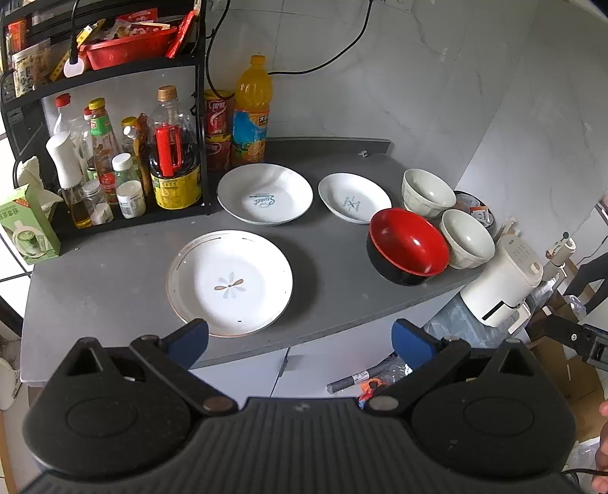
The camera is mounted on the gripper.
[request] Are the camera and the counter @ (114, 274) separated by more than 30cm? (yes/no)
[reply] Yes.
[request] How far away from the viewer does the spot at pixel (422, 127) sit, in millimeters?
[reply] 849mm.
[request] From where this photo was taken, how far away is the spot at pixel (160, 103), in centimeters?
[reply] 38.6cm.
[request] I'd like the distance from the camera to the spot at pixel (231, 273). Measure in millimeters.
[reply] 467mm.
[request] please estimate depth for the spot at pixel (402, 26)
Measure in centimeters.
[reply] 53.6cm.
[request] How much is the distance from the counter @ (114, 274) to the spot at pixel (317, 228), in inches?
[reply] 16.0in.
